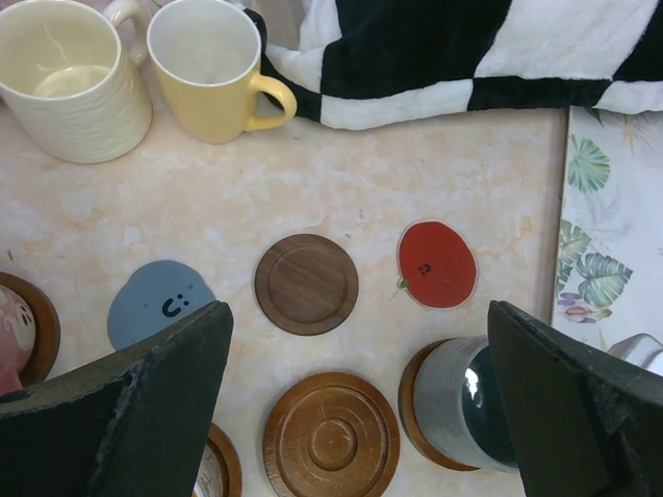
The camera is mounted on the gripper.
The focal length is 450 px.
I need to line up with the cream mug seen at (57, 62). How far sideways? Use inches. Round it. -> left 10 inches
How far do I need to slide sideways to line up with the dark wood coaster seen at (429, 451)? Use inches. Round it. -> right 2 inches
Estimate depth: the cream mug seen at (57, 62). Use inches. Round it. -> 15 inches
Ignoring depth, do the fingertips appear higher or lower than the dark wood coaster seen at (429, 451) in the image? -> higher
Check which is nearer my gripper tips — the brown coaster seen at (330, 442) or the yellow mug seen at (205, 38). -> the brown coaster
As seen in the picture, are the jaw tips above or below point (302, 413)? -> above
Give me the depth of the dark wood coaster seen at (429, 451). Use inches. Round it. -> 15 inches
